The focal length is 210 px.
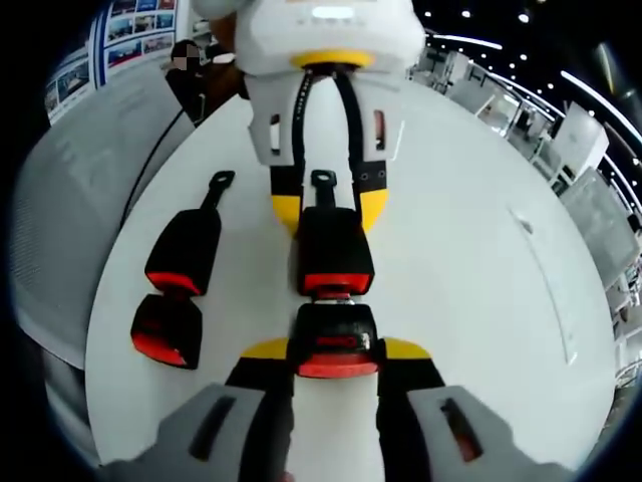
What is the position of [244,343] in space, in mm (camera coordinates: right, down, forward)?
(-57, 66, 126)

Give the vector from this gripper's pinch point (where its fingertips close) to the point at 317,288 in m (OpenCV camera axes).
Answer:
(-0.011, -0.034, 0.014)

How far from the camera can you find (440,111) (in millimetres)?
611

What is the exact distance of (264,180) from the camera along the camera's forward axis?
0.23m

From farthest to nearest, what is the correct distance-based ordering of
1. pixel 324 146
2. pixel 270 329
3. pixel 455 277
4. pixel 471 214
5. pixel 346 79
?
pixel 324 146, pixel 471 214, pixel 455 277, pixel 270 329, pixel 346 79

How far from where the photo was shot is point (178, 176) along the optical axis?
222 mm

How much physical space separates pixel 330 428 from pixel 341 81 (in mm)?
215

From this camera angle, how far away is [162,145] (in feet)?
0.81

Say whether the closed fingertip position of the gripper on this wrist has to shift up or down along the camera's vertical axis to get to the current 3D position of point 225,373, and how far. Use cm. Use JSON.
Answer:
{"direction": "down", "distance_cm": 2.3}

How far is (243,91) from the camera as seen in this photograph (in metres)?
0.10

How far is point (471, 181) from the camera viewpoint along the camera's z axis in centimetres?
29.9

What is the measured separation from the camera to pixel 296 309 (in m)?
0.15

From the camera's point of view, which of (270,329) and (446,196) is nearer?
(270,329)

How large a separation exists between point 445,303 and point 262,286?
154 millimetres

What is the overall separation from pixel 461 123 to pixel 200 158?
0.84 metres

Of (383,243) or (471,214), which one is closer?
(383,243)

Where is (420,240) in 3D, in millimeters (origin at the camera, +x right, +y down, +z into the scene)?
(93, -6, 200)

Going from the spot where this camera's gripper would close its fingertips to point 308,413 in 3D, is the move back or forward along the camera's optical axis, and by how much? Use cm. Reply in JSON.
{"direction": "back", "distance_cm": 2.1}

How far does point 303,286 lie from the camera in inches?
5.49

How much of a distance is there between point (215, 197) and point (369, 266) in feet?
0.55

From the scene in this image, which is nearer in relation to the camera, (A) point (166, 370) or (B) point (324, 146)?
(A) point (166, 370)

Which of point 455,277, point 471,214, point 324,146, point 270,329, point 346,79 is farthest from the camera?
point 324,146

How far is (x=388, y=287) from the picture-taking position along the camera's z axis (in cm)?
16.5

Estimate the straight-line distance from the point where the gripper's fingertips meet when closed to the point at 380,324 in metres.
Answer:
0.04

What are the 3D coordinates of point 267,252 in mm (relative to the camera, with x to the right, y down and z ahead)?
(-50, 5, 171)

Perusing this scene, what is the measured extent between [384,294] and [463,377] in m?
0.10

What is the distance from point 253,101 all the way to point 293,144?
0.125 feet
